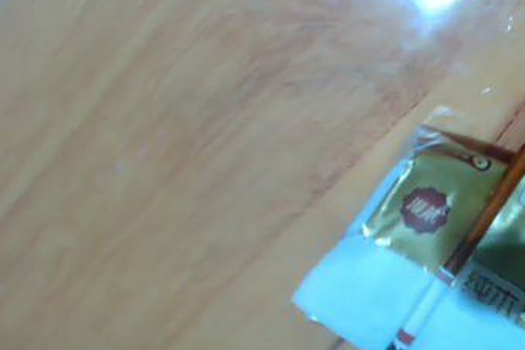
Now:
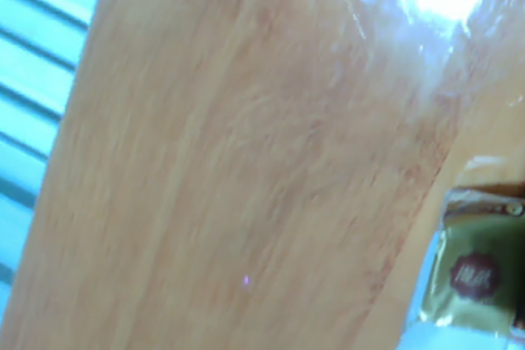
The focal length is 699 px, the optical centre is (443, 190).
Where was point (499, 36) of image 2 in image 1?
[515, 2]
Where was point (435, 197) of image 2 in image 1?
[403, 129]
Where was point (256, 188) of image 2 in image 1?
[233, 59]
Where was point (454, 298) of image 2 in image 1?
[399, 223]
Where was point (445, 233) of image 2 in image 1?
[413, 161]
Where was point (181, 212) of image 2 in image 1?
[148, 56]
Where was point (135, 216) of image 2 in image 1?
[99, 43]
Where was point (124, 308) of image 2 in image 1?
[55, 130]
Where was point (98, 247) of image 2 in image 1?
[48, 60]
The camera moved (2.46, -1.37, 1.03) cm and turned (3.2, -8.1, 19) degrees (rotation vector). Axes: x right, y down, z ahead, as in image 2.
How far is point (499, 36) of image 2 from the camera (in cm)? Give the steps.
Match in image 1: (515, 2)
Lens distortion: small
With the camera's turn undone = (515, 2) rotated by (-3.2, 8.1, -19) degrees = (554, 10)
Disparity in x = 554 − 499 = 55 px
Pixels from centre = 554 − 443 = 111 px
Depth = (focal length × move right − pixels from centre × move ahead) / disparity = (699 × 2.46 − 111 × 1.03) / 55 = (1719.54 − 114.33) / 55 = 1605.21 / 55 = 29.2 cm
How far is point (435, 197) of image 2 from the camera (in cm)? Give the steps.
Match in image 1: (403, 129)
Lens distortion: small
With the camera's turn undone = (403, 129) rotated by (-3.2, 8.1, -19) degrees = (489, 168)
Disparity in x = 489 − 435 = 54 px
Pixels from centre = 489 − 443 = 46 px
Depth = (focal length × move right − pixels from centre × move ahead) / disparity = (699 × 2.46 − 46 × 1.03) / 54 = (1719.54 − 47.38) / 54 = 1672.16 / 54 = 31.0 cm
